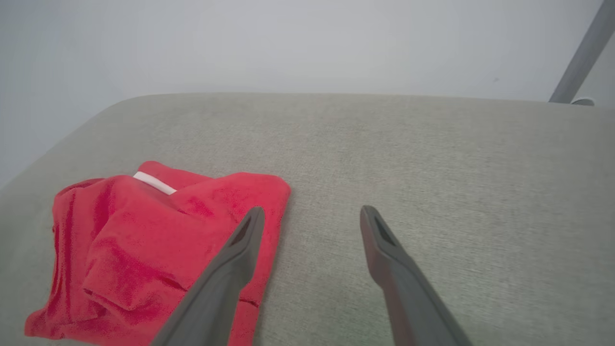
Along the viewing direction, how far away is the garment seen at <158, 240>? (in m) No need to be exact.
Around 0.18 m

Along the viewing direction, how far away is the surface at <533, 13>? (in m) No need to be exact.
Around 0.38 m

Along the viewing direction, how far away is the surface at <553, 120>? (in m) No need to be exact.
Around 0.27 m

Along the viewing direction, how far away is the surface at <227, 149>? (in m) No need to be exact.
Around 0.33 m

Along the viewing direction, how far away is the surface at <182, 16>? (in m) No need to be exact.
Around 0.54 m

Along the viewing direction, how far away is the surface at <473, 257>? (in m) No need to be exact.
Around 0.17 m

